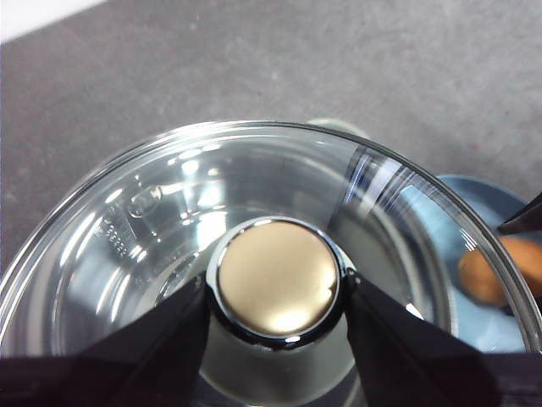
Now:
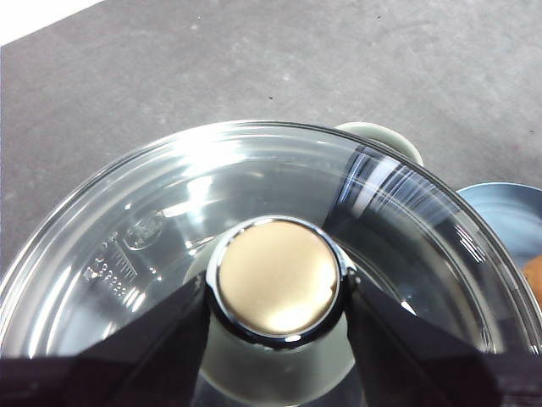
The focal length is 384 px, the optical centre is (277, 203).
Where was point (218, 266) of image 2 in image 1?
moved
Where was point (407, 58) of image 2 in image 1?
[385, 63]
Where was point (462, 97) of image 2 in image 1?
[431, 100]
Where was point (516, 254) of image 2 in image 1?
hidden
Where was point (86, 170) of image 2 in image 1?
[92, 151]
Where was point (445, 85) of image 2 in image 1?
[417, 89]
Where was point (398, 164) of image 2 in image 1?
moved
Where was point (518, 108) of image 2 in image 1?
[481, 112]
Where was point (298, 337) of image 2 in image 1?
moved
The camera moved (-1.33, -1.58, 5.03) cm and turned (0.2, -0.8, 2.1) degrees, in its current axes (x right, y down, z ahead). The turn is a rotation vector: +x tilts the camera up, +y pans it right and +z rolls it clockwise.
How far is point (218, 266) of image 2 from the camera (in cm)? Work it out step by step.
In image 1: it moved, so can't triangulate
Depth ≈ 11.3 cm
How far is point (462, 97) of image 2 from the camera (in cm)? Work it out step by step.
In image 1: (431, 100)
Lens distortion: small
With the camera's turn undone = (431, 100) rotated by (-0.2, 0.8, -2.1) degrees = (433, 95)
Disparity in x = 433 - 462 = -29 px
Pixels from centre = 433 - 277 = 156 px
Depth = (focal length * move right - pixels from centre * move ahead) / disparity = (384 * (-1.33) - 156 * 5.03) / (-29) = (-510.72 - 784.68) / (-29) = -1295.4 / (-29) = 44.7 cm
